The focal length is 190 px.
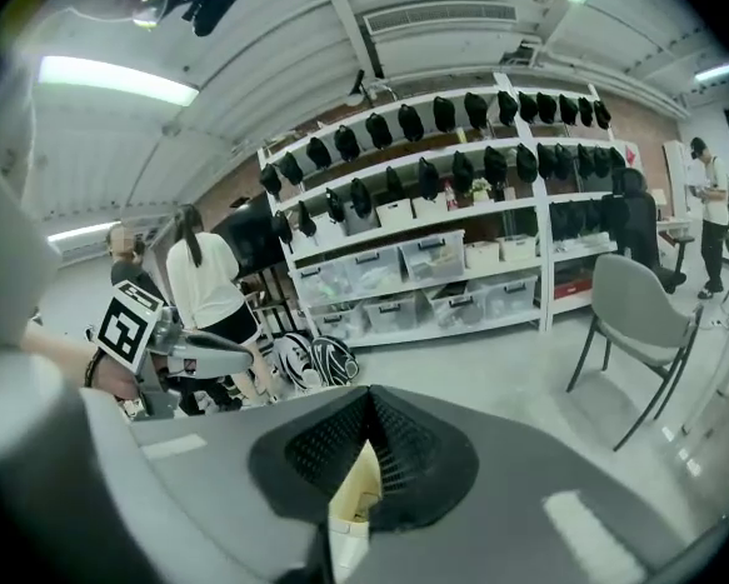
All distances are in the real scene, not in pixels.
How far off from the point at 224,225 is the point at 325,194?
1.395 m

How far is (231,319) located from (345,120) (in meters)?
1.517

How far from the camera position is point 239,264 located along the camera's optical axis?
1936 mm

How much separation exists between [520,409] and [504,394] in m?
0.133

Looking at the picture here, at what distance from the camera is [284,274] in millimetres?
2269

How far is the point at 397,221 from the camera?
4.082 feet

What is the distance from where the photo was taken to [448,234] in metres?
1.047

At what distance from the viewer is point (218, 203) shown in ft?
7.450

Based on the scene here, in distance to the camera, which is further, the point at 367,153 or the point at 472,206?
the point at 367,153

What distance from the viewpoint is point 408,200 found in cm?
117.4

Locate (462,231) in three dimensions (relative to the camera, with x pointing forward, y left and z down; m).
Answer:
(1.015, -0.573, -0.357)

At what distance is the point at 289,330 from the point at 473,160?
2.650 m

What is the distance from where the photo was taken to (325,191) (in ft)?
4.156

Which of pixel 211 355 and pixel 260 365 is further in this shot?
pixel 260 365

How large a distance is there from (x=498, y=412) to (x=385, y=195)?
72.01 inches

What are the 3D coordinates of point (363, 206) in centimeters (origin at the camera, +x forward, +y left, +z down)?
(118.4, 1.0, -55.8)

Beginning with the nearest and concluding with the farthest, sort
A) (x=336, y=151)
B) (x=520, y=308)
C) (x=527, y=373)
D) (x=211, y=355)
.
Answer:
(x=211, y=355) < (x=527, y=373) < (x=520, y=308) < (x=336, y=151)

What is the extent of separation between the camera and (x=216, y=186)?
220.7 centimetres

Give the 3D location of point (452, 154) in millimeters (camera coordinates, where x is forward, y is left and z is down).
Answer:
(984, -548, -878)

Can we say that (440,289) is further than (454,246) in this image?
Yes

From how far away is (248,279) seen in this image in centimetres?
243.5

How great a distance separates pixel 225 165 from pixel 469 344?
11.286ft

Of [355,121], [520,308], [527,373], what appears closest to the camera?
[527,373]
